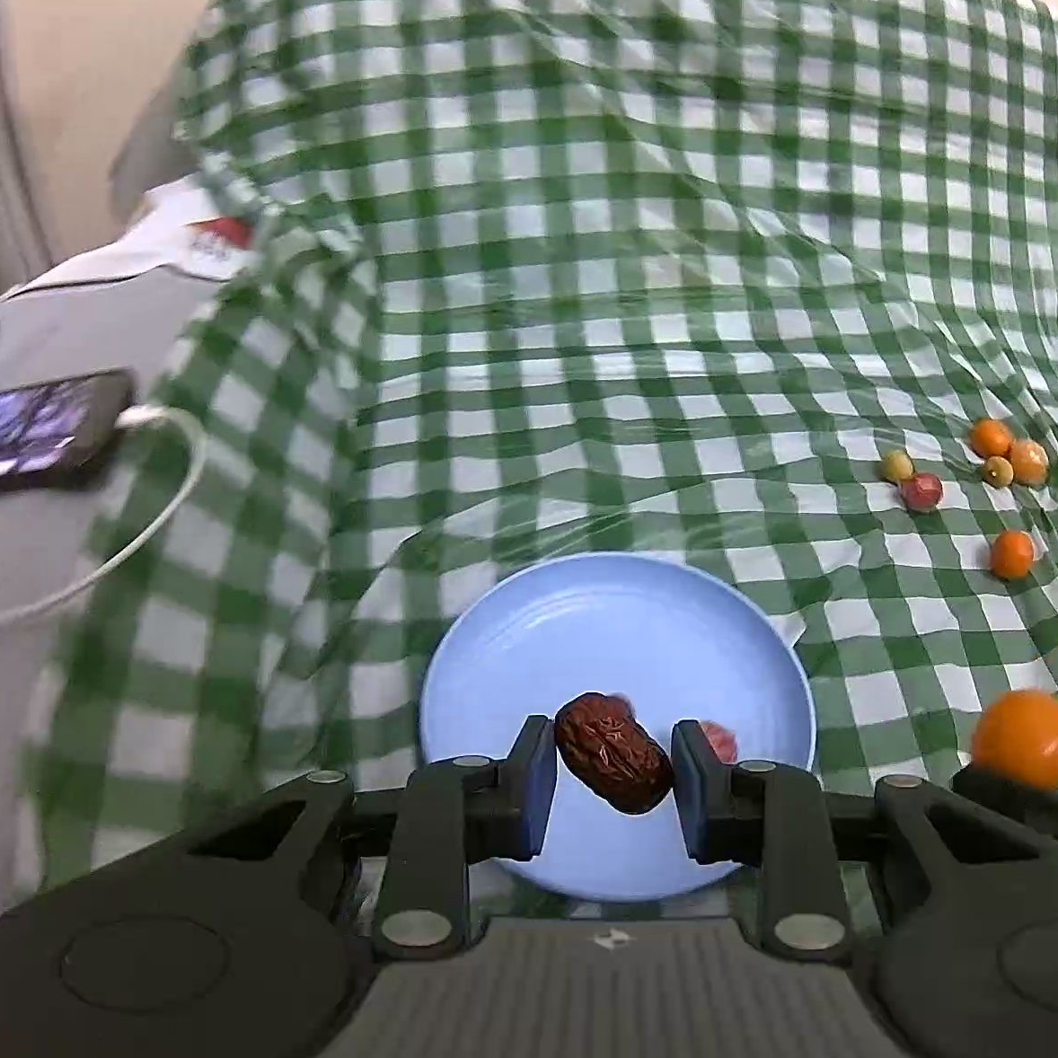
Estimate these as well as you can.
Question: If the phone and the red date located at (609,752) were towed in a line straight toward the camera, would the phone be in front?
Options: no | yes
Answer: no

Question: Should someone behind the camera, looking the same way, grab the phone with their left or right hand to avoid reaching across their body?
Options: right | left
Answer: left

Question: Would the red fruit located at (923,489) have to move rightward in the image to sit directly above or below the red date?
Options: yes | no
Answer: no

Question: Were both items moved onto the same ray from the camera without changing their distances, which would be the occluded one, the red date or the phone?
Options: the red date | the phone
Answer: the phone

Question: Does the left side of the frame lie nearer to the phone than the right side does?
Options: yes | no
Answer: yes

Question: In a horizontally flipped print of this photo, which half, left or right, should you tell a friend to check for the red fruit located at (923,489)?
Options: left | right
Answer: left

